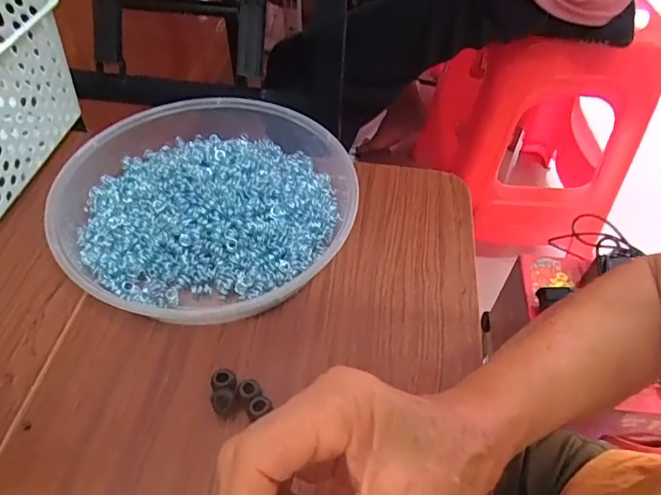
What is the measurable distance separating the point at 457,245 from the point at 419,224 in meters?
0.039

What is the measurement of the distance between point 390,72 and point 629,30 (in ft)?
1.386

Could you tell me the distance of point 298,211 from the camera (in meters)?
0.372

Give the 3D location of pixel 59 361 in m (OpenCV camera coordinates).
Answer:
(-0.180, 0.076, 0.328)

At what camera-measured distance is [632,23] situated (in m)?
0.841

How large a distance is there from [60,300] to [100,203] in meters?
0.087

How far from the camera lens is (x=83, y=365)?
326mm

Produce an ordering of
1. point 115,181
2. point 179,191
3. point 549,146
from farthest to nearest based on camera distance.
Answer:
1. point 549,146
2. point 115,181
3. point 179,191

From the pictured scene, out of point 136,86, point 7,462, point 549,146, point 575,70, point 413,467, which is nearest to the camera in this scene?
point 413,467

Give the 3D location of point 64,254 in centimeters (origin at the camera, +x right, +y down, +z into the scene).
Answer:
(-18.2, 0.5, 33.8)

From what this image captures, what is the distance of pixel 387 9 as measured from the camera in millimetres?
687

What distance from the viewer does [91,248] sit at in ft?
1.198

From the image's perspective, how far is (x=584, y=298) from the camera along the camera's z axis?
11.67 inches

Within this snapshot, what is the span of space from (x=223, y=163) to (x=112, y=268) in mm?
113

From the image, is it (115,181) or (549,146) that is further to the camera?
(549,146)

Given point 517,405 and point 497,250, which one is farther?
point 497,250

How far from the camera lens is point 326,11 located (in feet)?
2.355

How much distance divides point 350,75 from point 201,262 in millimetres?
599

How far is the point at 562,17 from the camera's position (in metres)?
0.721

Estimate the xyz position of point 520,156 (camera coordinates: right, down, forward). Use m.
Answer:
(0.552, -0.263, 1.433)

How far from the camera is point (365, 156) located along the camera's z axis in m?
1.421

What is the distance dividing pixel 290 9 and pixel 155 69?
0.495 m
